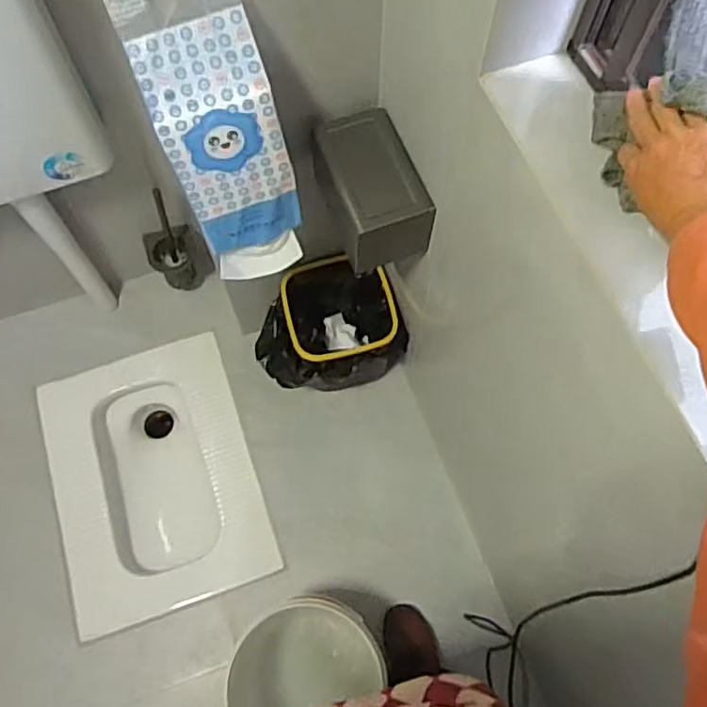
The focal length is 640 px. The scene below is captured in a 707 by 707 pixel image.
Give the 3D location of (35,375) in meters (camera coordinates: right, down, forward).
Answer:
(-0.829, 0.056, 1.647)

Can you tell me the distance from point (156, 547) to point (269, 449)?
33.4cm

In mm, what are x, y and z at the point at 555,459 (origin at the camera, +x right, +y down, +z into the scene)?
(443, 233, 1410)

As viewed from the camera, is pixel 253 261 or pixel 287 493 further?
pixel 287 493

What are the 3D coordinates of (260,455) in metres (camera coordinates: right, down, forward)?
(-0.224, 0.244, 1.533)

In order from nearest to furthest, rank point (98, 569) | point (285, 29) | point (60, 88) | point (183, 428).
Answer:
point (285, 29) → point (60, 88) → point (98, 569) → point (183, 428)

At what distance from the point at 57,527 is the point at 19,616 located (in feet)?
0.635

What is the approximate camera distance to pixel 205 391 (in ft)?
5.322

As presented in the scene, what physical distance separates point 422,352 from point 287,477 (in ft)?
1.424

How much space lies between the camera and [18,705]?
52.10 inches

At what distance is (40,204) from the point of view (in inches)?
49.28

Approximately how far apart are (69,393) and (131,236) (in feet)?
1.511

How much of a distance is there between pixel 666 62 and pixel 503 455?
102.3 cm

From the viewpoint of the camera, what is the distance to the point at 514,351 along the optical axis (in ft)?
4.740

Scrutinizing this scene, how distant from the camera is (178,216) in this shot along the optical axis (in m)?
1.456

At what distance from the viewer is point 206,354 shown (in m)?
1.645

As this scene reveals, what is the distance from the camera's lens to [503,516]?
1.439 meters

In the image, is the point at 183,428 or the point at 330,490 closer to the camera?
the point at 330,490

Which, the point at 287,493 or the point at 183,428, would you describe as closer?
the point at 287,493

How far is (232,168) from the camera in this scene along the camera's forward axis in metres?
0.903

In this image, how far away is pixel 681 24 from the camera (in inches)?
20.78

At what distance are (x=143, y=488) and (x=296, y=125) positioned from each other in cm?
100.8

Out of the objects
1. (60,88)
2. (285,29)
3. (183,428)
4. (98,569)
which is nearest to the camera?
(285,29)
